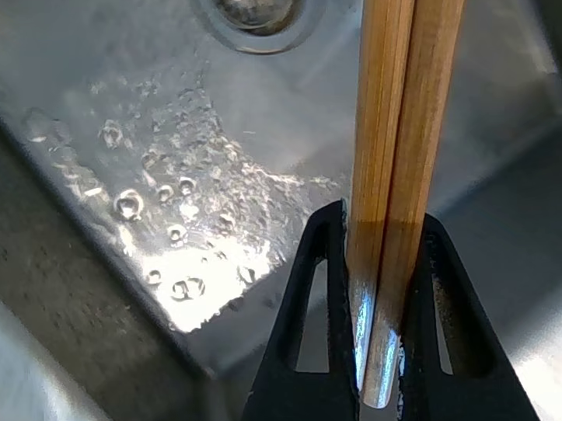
Tell me the distance from the viewpoint to the surface at [22, 70]. Measure in cm. Tell me briefly.
About 40.6 cm.
What depth would a depth sensor at the camera report for the surface at [202, 68] (cm)? Tell me briefly.
Somewhere near 44.5 cm.
The surface at [252, 201] — depth (cm)? Tell me briefly.
Somewhere near 46.3 cm.
